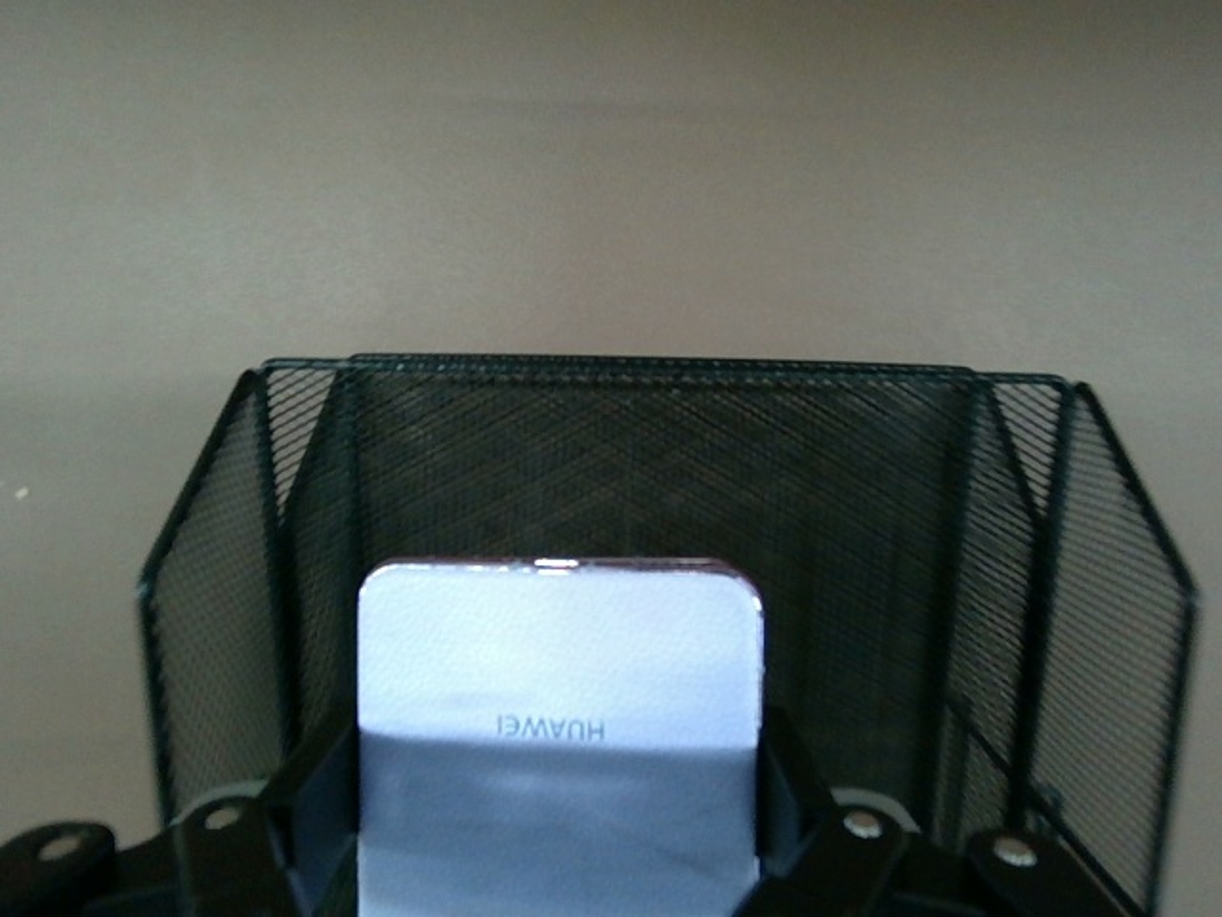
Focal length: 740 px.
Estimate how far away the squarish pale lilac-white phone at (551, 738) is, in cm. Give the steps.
True size ≈ 7.3 cm
Edges: (359, 738), (758, 738)
Size in pixels = 758 - 359 = 399 px
Distance from the camera = focal length * true size / size in pixels = 740 * 7.3 / 399 = 13.5 cm
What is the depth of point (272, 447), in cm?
21.9
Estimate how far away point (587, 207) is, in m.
0.274
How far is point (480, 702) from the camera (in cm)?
13.4
